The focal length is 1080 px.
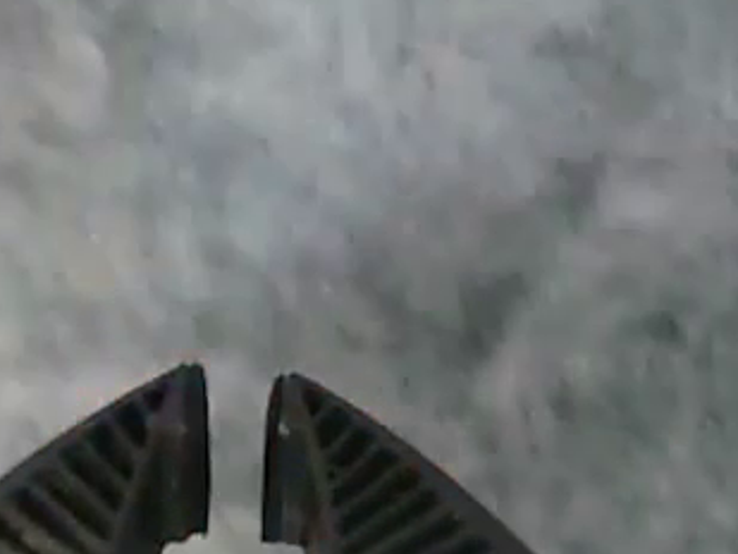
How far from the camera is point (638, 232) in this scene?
0.165m

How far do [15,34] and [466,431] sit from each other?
88 mm

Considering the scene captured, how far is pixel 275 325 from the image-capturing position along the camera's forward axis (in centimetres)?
15.9

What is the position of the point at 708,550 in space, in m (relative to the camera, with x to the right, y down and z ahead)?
(0.048, 0.039, 0.166)

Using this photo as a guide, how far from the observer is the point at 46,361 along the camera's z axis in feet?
0.508

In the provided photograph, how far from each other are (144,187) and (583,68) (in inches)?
2.65

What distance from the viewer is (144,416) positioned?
0.378ft

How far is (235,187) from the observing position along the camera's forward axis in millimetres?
158

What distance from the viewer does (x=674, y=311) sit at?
0.541 ft

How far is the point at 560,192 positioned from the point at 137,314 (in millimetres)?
65

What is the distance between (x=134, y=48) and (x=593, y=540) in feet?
0.322

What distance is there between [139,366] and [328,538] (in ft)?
0.203

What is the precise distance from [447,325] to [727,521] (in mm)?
49

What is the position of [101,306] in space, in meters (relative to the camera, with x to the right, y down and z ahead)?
(-0.039, 0.004, 0.156)

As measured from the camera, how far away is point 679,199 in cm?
16.5

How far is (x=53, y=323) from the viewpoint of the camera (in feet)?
0.509

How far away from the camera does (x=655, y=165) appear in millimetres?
165

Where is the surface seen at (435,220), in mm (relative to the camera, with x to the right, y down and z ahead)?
(10, -8, 161)
